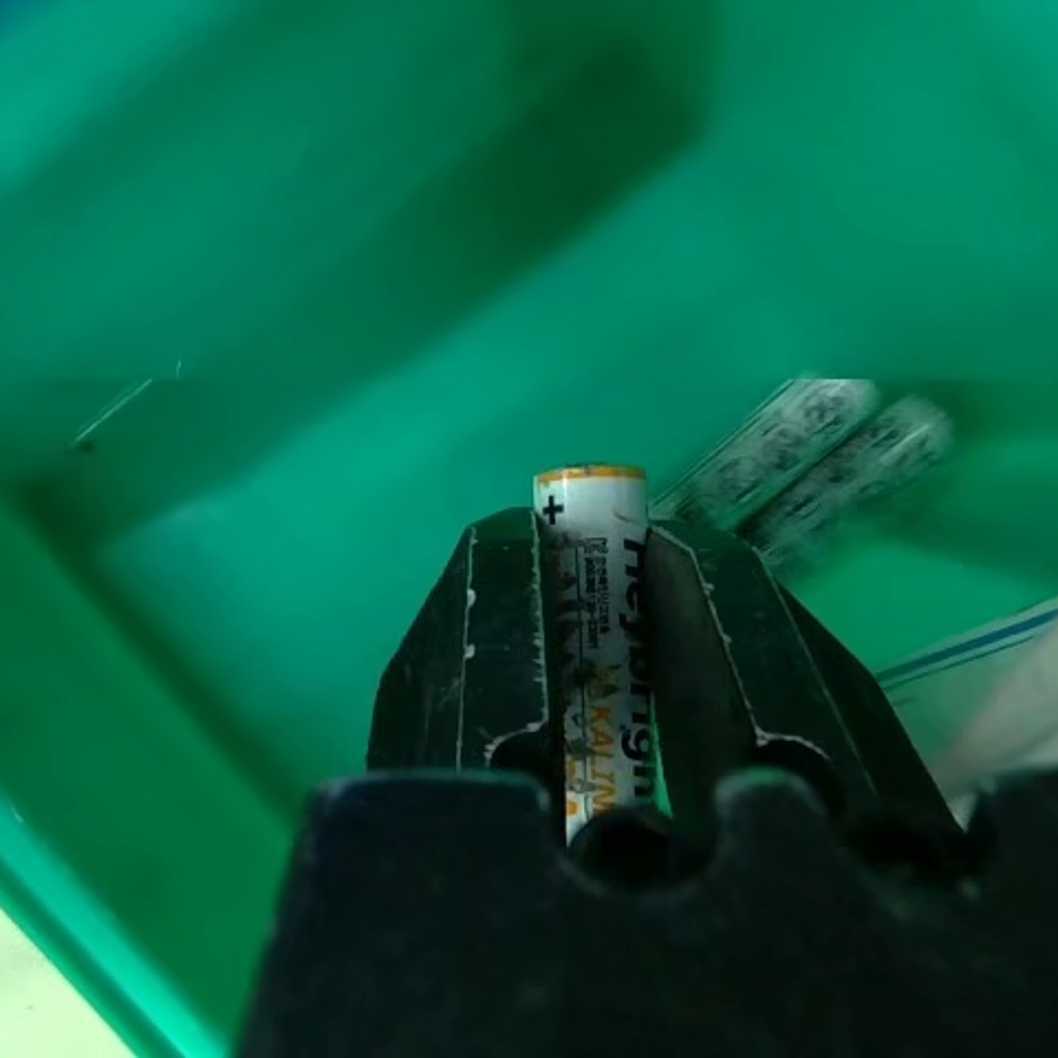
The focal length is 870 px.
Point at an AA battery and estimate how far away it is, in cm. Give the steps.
Position in the image: (807, 417)
Endpoints: (743, 426), (791, 484)
Apparent span = √((791 - 743)² + (484 - 426)²) = 75 px
Real span ≈ 1.1 cm
Distance from the camera = focal length · real span / apparent span = 870 · 1.1 / 75 = 12.8 cm
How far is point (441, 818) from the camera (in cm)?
5.5
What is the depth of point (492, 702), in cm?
6.4
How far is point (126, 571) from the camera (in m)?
0.149
